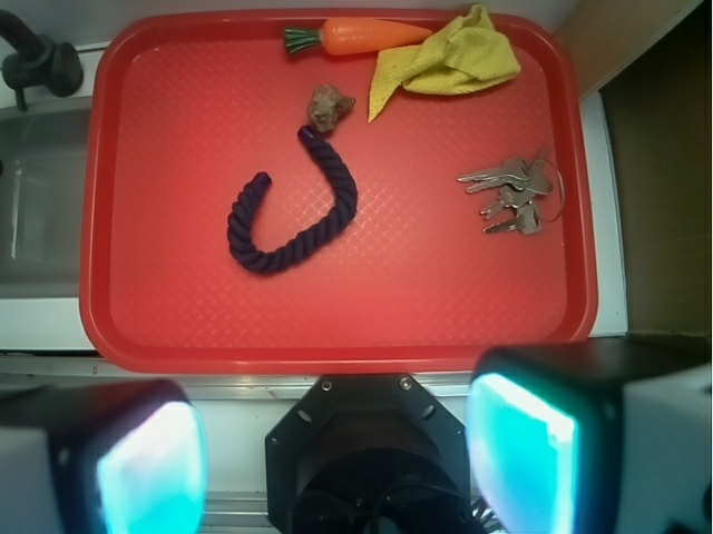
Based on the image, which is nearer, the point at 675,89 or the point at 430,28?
the point at 675,89

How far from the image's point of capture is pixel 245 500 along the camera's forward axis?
0.936 feet

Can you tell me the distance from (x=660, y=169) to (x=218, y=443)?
41.4 cm

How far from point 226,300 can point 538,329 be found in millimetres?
258

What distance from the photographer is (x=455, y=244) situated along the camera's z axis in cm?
30.3

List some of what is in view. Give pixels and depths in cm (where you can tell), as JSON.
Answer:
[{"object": "silver keys", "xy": [511, 196], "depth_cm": 30.3}, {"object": "tray", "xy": [333, 324], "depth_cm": 29.6}, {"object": "rope", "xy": [342, 207]}]

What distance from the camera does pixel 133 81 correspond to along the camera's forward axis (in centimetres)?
30.5

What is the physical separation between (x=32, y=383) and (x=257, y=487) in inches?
8.19

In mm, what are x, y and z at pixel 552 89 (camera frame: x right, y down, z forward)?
(189, -162, 310)

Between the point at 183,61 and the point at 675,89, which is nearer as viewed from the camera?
the point at 675,89

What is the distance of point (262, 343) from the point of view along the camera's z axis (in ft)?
0.961

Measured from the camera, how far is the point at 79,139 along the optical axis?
30.4 centimetres

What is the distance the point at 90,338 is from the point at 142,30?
0.866 ft

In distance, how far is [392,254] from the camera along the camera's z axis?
0.301 meters

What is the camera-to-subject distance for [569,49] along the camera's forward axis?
11.69 inches

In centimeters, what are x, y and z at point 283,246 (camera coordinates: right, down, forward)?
(-4.5, -2.1, 30.0)

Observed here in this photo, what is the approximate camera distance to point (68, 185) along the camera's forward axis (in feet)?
0.986
